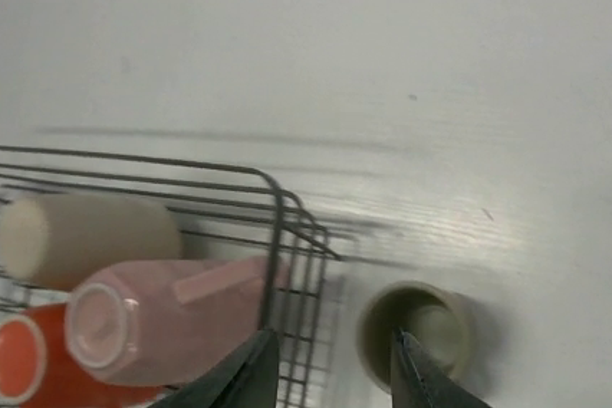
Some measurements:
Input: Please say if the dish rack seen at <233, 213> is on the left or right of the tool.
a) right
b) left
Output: b
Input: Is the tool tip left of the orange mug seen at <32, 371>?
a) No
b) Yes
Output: a
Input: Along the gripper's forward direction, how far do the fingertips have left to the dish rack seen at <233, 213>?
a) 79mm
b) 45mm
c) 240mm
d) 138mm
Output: c
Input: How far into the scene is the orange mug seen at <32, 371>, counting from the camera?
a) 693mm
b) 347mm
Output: b
